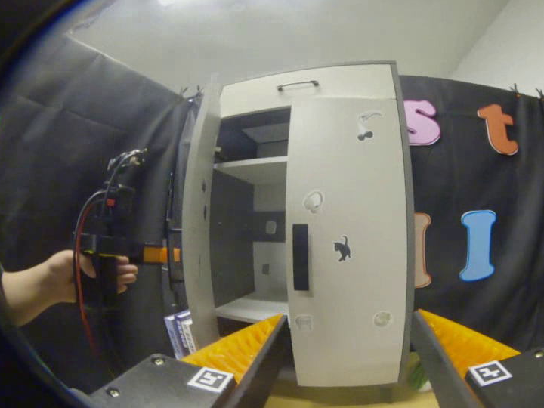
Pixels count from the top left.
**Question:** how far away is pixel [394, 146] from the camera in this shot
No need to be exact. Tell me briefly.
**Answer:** Somewhere near 47 centimetres.

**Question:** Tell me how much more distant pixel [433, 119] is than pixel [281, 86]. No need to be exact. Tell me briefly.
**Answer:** The gap is 16 centimetres.

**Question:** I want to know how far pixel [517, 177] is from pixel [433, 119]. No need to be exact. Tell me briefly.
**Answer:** Just about 47 centimetres.

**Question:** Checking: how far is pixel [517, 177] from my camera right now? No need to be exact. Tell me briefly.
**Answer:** That's 60 centimetres.

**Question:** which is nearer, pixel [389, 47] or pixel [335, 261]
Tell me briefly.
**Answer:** That would be pixel [335, 261].

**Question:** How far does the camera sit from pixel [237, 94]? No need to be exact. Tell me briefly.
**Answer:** That's 66 centimetres.

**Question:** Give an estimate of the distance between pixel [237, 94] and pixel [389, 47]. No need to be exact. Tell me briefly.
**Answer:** 195 centimetres

